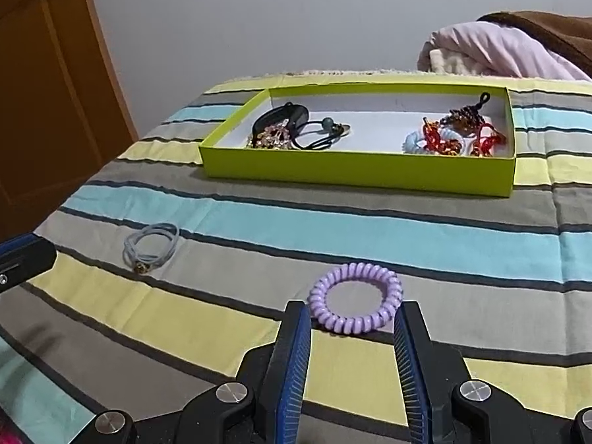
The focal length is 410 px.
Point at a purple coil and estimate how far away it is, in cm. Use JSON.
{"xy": [383, 277], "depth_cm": 24.1}
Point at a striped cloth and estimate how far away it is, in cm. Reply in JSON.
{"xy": [558, 286], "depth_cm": 22.0}
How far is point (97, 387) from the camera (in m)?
0.197
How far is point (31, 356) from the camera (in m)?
0.215
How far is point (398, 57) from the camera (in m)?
1.434
